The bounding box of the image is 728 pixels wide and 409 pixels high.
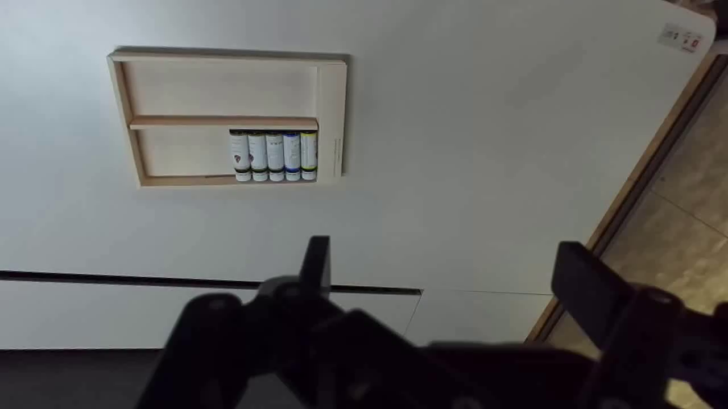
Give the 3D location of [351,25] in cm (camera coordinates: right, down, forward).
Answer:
(-2.0, -23.8, 54.8)

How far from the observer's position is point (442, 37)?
0.582 meters

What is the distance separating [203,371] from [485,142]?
0.670 meters

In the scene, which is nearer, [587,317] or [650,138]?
[587,317]

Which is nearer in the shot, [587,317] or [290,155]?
[587,317]

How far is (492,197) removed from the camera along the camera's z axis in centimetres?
77.0

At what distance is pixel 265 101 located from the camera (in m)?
0.580

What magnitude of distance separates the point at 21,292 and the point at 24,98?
1.051ft

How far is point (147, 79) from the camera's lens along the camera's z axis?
0.530 meters

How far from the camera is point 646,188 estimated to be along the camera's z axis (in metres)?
1.955

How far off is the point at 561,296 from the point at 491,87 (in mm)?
546

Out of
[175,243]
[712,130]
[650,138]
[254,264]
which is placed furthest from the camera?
[712,130]

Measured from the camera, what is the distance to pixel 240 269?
0.726 m

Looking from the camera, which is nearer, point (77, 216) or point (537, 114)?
point (77, 216)

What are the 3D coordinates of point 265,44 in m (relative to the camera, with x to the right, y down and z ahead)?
(-0.131, -0.209, 0.539)

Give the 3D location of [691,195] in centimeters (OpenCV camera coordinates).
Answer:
(136.5, -4.8, 175.7)

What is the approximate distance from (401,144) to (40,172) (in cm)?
50.7

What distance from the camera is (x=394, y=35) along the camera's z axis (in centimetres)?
56.7

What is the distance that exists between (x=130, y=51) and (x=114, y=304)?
0.423 metres

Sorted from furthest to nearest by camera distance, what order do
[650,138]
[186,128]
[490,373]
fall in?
1. [650,138]
2. [186,128]
3. [490,373]

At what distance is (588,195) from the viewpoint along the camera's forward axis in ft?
2.706

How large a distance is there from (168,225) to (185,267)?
0.090 m

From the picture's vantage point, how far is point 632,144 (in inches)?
30.51
